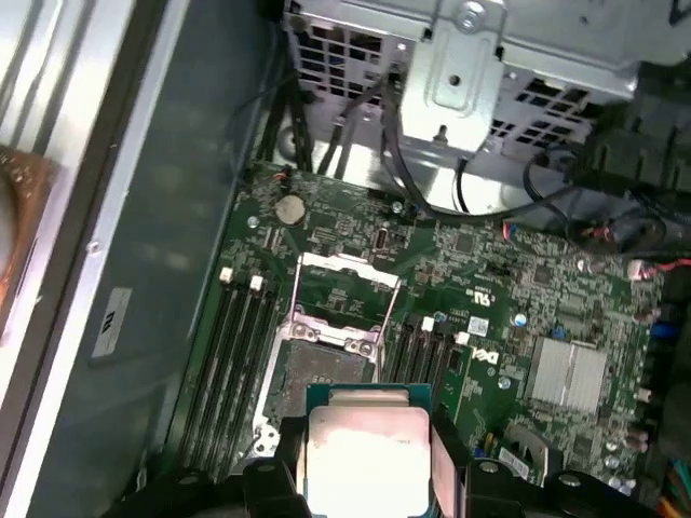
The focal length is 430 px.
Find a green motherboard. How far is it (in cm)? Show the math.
Pixel: (522, 329)
Edge pixels: (202, 309), (632, 420)
Size in pixels = sqrt((632 - 202)^2 + (420 - 309)^2) = 444 px
Actual size: about 30.1 cm
Depth = focal length * actual size / size in pixels = 430 * 30.1 / 444 = 29.2 cm
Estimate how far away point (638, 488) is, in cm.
27.7
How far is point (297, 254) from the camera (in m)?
0.30
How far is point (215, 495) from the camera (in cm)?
10.3
